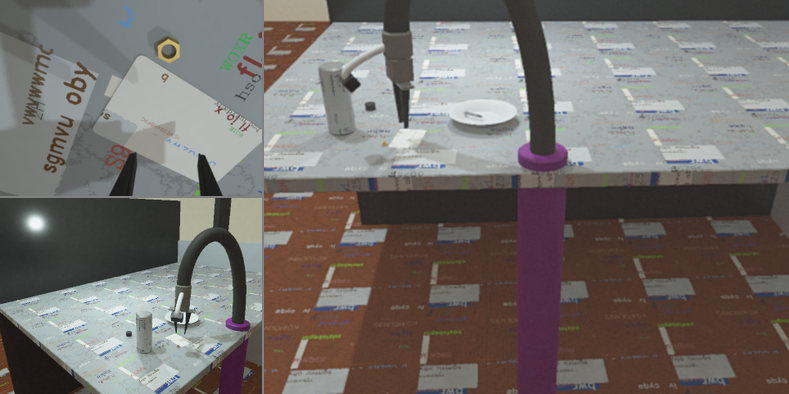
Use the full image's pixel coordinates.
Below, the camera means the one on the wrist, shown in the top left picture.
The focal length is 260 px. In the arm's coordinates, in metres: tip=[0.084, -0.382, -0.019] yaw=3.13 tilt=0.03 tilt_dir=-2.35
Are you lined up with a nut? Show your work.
Nut: pixel (167, 56)
Going straight down, the gripper lands at: (167, 120)
Gap right in the image ≈ 0.000 m
Gap up in the image ≈ 0.037 m
Image right, in the arm's axes = (cos(yaw), sin(yaw)) = (cos(3.13), sin(3.13)) = (-1.000, 0.012)
Image up, in the arm's axes = (-sin(yaw), cos(yaw)) = (-0.012, -1.000)
Move = gap right · image right + gap up · image up = 0.000 · (-1.000, 0.012) + 0.037 · (-0.012, -1.000) = (0.000, -0.037) m
Target = tip + move = (0.084, -0.382) + (0.000, -0.037) = (0.084, -0.419) m
Distance to move = √(0.000² + (-0.037)²) = 0.037 m
Lined up (within 0.02 m)? 0.037 ≥ 0.02, so no
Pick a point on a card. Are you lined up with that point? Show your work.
Card: pixel (175, 122)
Going straight down, the gripper lands at: (167, 120)
Gap right in the image ≈ 0.005 m
Gap up in the image ≈ -0.002 m
Image right, in the arm's axes = (cos(yaw), sin(yaw)) = (cos(3.13), sin(3.13)) = (-1.000, 0.012)
Image up, in the arm's axes = (-sin(yaw), cos(yaw)) = (-0.012, -1.000)
Move = gap right · image right + gap up · image up = 0.005 · (-1.000, 0.012) + (-0.002) · (-0.012, -1.000) = (-0.005, 0.002) m
Target = tip + move = (0.084, -0.382) + (-0.005, 0.002) = (0.079, -0.380) m
Distance to move = √((-0.005)² + 0.002²) = 0.005 m
Lined up (within 0.02 m)? 0.005 < 0.02, so yes
